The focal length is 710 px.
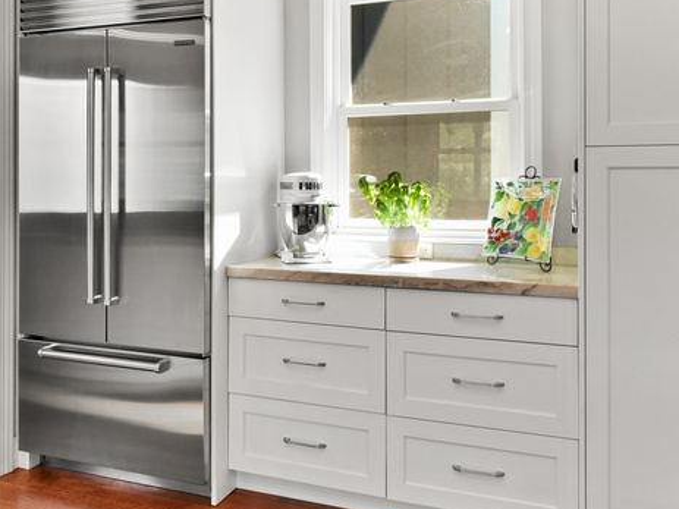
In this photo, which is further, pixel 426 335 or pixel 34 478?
pixel 34 478

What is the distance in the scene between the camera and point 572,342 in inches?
87.1

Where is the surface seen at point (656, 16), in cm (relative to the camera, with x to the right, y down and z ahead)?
(91, -69, 204)

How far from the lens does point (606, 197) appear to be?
2128 mm

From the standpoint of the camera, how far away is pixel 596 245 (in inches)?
84.7

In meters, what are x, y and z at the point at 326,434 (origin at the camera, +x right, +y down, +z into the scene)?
(-0.05, 0.64, 2.56)

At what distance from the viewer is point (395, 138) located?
3.09 metres

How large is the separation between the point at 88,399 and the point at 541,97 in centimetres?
213

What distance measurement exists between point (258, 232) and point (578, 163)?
1.34 metres

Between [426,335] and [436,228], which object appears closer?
[426,335]

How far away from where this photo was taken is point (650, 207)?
82.0 inches

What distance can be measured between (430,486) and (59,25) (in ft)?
7.22

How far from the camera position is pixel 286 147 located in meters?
3.17

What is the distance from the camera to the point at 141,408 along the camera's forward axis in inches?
107

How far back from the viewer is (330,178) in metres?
3.12

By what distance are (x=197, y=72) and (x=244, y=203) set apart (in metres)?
0.55

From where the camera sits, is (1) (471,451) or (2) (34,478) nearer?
(1) (471,451)

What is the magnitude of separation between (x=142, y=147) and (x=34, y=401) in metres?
1.16

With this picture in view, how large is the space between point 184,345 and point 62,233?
67 cm

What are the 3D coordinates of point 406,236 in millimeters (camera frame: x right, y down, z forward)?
(265, -74, 2825)

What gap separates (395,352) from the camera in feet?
7.99
